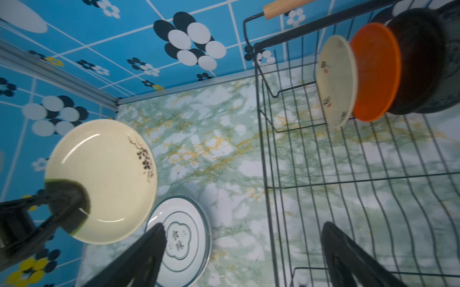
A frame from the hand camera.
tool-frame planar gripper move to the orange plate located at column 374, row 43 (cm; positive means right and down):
21.2, -10.4
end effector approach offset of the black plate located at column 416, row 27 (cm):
22.0
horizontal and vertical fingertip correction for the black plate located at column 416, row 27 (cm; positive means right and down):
25.7, -12.3
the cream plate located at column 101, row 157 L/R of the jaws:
left
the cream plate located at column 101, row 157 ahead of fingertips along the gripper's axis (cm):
12.9
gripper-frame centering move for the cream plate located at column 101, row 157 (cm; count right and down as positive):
-19.7, 3.3
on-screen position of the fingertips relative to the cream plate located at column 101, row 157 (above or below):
below
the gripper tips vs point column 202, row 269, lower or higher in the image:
higher
